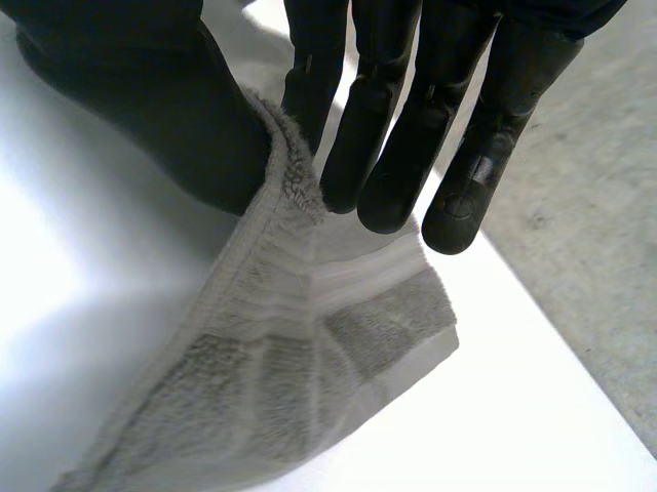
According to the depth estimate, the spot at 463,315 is 48.7cm from the camera.
